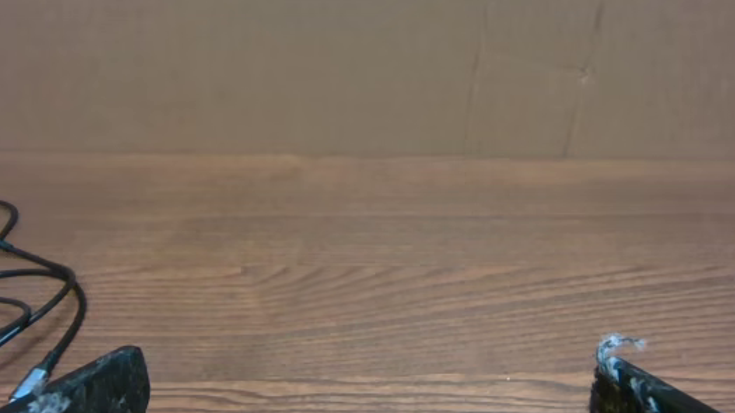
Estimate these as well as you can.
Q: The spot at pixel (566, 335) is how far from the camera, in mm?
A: 335 millimeters
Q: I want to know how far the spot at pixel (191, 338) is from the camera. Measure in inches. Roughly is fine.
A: 13 inches
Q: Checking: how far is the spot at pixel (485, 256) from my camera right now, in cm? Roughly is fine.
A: 42 centimeters
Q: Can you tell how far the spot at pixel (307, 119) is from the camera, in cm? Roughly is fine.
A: 60 centimeters
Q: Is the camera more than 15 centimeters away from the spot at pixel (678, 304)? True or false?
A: true
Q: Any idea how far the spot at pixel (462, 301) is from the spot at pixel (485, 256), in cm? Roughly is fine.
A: 7 centimeters
